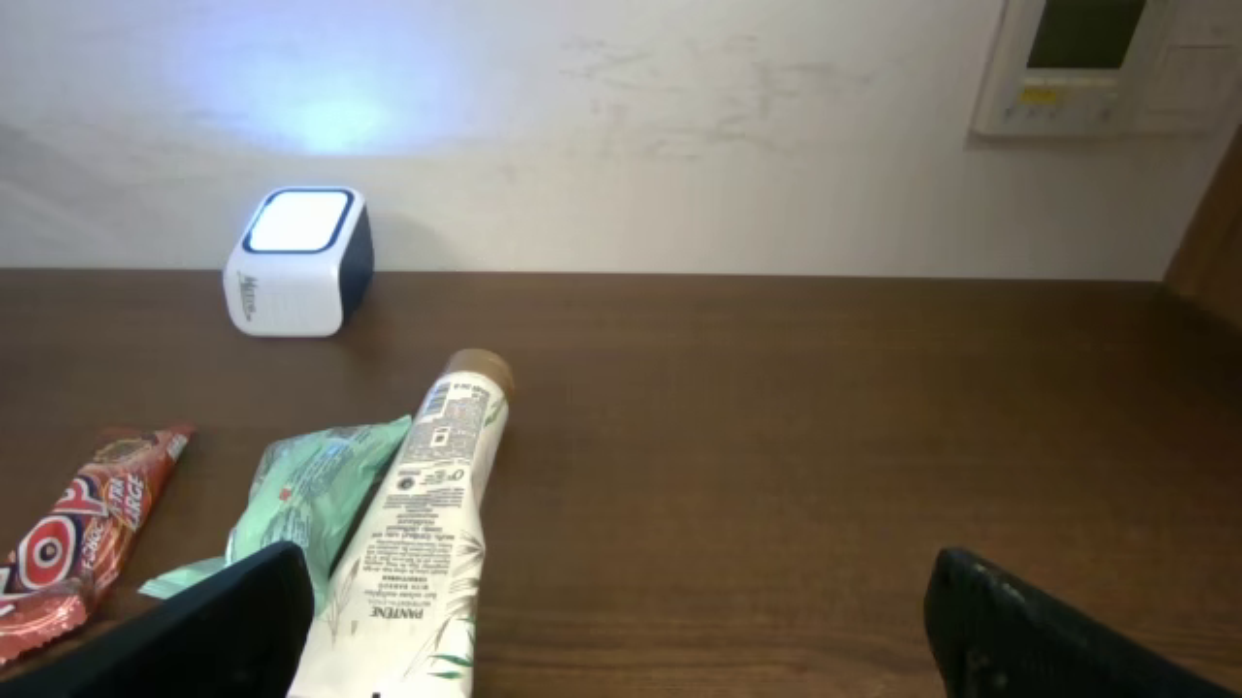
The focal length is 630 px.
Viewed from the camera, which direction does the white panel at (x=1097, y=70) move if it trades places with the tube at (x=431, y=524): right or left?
left
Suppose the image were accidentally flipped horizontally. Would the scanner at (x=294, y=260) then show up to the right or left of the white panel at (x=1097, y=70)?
right
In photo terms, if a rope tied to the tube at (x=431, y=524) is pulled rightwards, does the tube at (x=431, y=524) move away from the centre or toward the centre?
toward the centre
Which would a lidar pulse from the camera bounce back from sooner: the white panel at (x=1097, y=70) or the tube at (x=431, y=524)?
the tube
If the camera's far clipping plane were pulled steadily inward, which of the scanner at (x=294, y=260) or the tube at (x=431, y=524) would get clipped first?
the scanner
